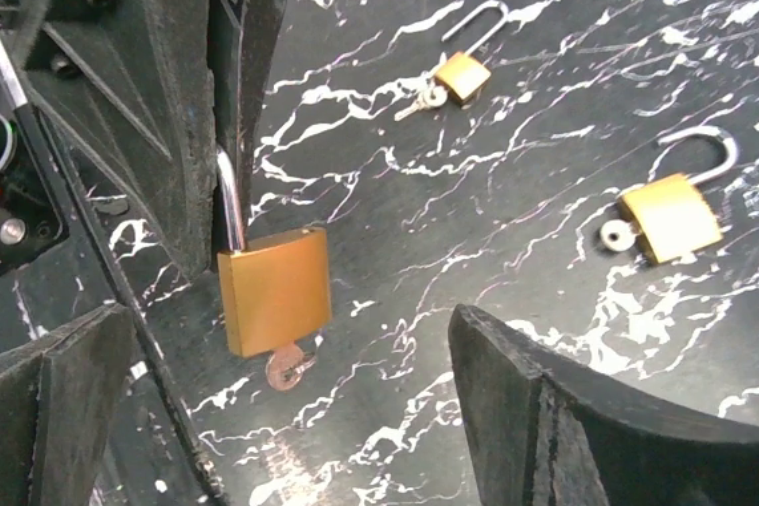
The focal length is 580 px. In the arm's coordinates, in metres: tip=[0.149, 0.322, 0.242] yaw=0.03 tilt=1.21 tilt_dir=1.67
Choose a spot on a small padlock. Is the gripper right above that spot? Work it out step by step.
Small padlock: at (275, 268)
Spot straight below the gripper: (302, 332)
Gap right in the image ≈ -0.007 m
Gap up in the image ≈ 0.016 m
Image right, in the arm's axes = (cos(yaw), sin(yaw)) = (cos(0.03), sin(0.03)) = (1.000, 0.030)
Image up, in the arm's axes = (-sin(yaw), cos(yaw)) = (-0.030, 1.000)
Move = gap right * image right + gap up * image up = -0.007 * (1.000, 0.030) + 0.016 * (-0.030, 1.000) = (-0.007, 0.016) m
Target = tip + move = (0.149, 0.322) + (-0.007, 0.016) = (0.142, 0.338) m
Distance to move = sqrt((-0.007)^2 + 0.016^2) = 0.017 m
Lined up (within 0.02 m)? 0.017 < 0.02, so yes
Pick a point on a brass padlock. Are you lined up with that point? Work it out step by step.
Brass padlock: at (666, 213)
Spot straight below the gripper: (302, 332)
Gap right in the image ≈ 0.187 m
Gap up in the image ≈ 0.099 m
Image right, in the arm's axes = (cos(yaw), sin(yaw)) = (cos(0.03), sin(0.03)) = (1.000, 0.030)
Image up, in the arm's axes = (-sin(yaw), cos(yaw)) = (-0.030, 1.000)
Move = gap right * image right + gap up * image up = 0.187 * (1.000, 0.030) + 0.099 * (-0.030, 1.000) = (0.184, 0.105) m
Target = tip + move = (0.149, 0.322) + (0.184, 0.105) = (0.333, 0.427) m
Distance to move = sqrt(0.184^2 + 0.105^2) = 0.212 m
Lined up (within 0.02 m)? 0.212 >= 0.02, so no
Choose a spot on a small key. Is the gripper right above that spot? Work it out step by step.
Small key: at (431, 97)
Spot straight below the gripper: (302, 332)
Gap right in the image ≈ 0.054 m
Gap up in the image ≈ 0.198 m
Image right, in the arm's axes = (cos(yaw), sin(yaw)) = (cos(0.03), sin(0.03)) = (1.000, 0.030)
Image up, in the arm's axes = (-sin(yaw), cos(yaw)) = (-0.030, 1.000)
Move = gap right * image right + gap up * image up = 0.054 * (1.000, 0.030) + 0.198 * (-0.030, 1.000) = (0.048, 0.200) m
Target = tip + move = (0.149, 0.322) + (0.048, 0.200) = (0.197, 0.522) m
Distance to move = sqrt(0.048^2 + 0.200^2) = 0.206 m
Lined up (within 0.02 m)? 0.206 >= 0.02, so no
